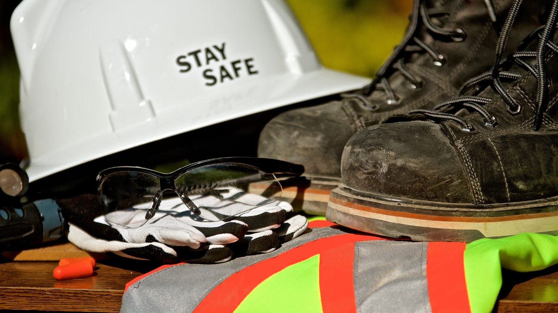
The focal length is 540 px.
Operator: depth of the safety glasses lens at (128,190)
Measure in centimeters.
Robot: 40.9 cm
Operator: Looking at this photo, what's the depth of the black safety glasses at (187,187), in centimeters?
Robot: 41.1 cm
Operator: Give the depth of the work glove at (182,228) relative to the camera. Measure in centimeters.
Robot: 36.6 cm
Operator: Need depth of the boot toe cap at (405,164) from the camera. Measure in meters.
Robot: 0.351 m
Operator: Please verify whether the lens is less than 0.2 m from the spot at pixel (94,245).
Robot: no
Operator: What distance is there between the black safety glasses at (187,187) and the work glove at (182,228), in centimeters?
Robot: 5.3 cm
